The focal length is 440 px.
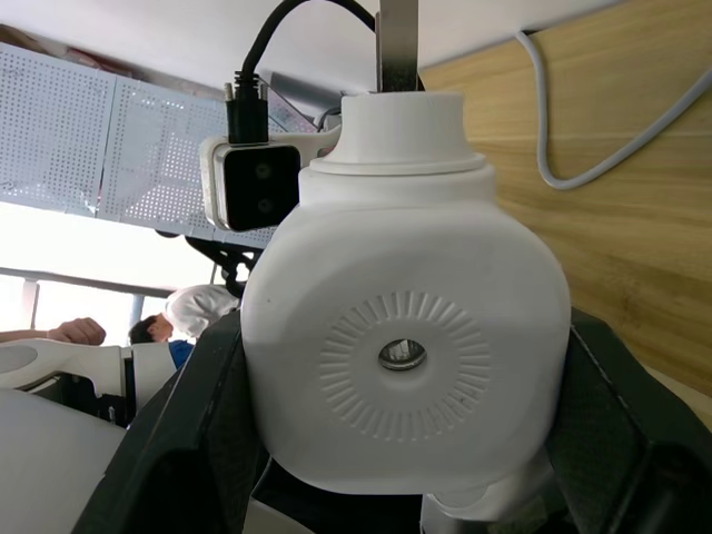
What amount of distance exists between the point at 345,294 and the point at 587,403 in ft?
0.14

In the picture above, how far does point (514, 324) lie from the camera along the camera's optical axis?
7.1 centimetres

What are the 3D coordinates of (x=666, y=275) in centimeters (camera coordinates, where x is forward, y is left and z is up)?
(27.2, -19.6, -0.3)

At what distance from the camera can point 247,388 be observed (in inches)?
3.05

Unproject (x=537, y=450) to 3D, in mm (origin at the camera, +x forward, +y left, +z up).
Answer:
(82, -34, -34)

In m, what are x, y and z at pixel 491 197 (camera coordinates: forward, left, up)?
(0.075, -0.023, 0.013)

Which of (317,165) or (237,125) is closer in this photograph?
(317,165)

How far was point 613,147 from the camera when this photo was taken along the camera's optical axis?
318mm

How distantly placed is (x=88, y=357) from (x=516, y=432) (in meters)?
0.32

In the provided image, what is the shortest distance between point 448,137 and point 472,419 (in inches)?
1.99

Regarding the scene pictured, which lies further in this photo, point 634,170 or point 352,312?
point 634,170

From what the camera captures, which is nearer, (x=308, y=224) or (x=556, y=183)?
(x=308, y=224)

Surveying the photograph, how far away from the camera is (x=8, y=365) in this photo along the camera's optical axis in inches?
10.42

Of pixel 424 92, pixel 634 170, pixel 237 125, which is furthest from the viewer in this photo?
pixel 634 170

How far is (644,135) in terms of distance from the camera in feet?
0.95

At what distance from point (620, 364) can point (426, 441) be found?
3.6 centimetres

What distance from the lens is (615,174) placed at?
0.32 meters

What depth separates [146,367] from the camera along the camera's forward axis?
0.32m

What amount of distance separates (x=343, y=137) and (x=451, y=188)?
21mm

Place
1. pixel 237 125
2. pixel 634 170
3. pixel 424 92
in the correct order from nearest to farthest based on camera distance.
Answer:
pixel 424 92 < pixel 237 125 < pixel 634 170

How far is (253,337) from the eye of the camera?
0.07 metres

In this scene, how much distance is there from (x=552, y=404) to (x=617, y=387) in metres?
0.02

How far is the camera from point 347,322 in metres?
0.07
